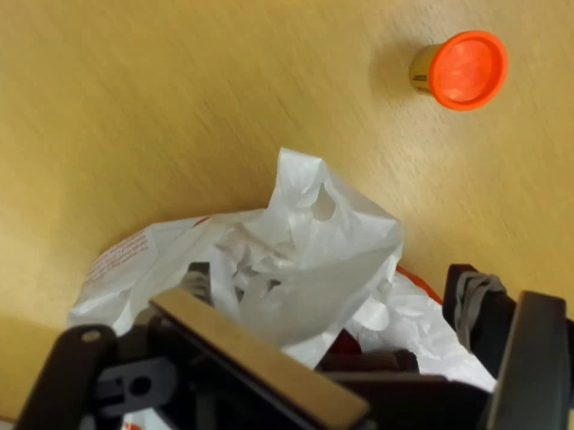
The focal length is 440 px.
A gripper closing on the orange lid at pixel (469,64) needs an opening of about 5.0 cm.
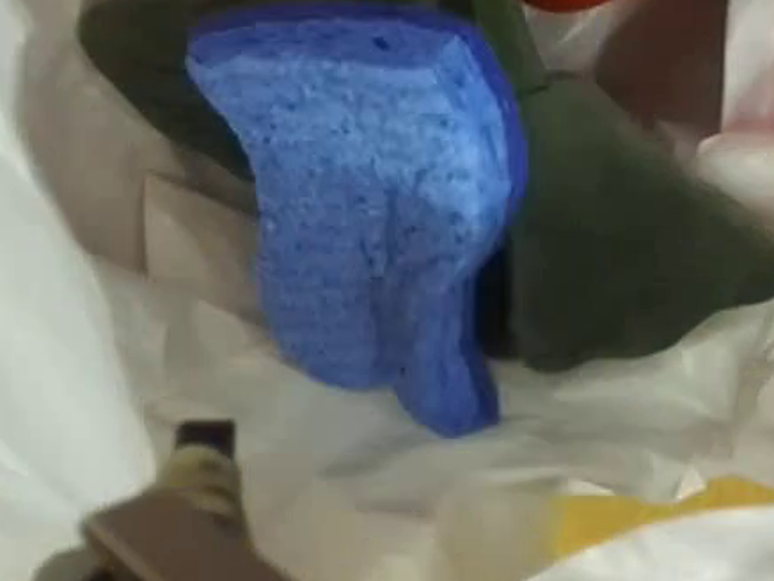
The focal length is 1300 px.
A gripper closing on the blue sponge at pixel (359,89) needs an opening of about 6.4 cm.
